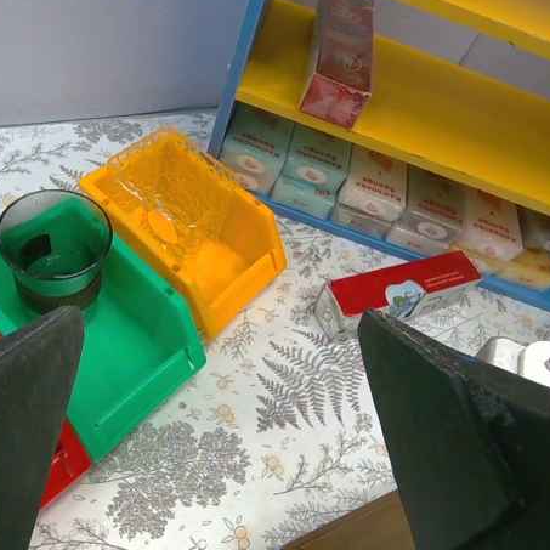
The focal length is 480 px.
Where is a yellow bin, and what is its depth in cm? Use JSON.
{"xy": [226, 265], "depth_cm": 50.3}
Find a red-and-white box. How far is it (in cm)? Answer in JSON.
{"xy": [418, 288], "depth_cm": 48.9}
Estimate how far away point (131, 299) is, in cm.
42.5
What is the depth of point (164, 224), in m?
0.412
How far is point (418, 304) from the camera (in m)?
0.497
